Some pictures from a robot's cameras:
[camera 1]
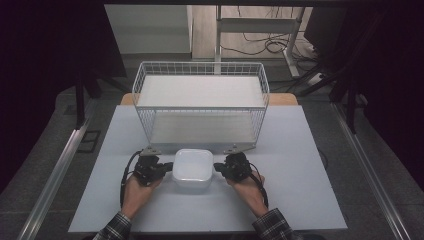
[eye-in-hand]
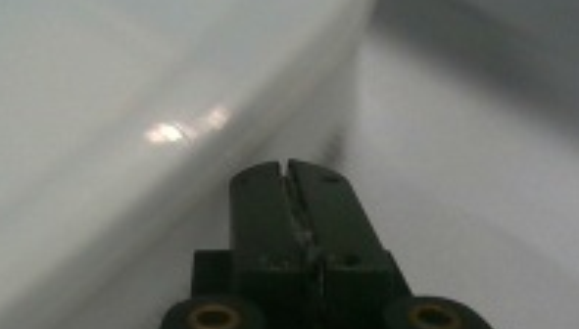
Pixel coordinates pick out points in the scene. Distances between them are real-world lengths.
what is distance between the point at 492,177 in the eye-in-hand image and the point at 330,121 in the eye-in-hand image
4.0 centimeters
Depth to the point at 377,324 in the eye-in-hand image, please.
7.3 centimeters
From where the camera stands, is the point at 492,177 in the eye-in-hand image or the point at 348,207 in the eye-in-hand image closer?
the point at 348,207 in the eye-in-hand image
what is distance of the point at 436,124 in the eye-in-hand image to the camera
16.0 centimeters
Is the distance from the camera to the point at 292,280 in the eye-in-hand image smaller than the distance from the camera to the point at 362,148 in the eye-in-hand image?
yes
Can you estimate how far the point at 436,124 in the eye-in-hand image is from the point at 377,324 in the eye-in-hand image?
9.5 centimeters
